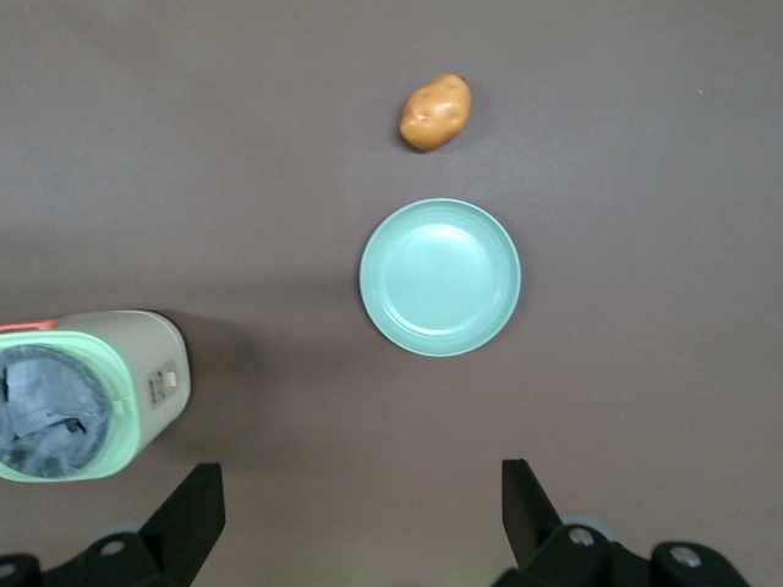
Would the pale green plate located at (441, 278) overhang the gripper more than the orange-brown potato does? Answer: yes
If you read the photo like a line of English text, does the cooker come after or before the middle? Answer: before
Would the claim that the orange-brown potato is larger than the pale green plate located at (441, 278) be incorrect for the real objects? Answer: yes
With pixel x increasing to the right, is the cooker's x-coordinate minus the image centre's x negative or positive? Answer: negative
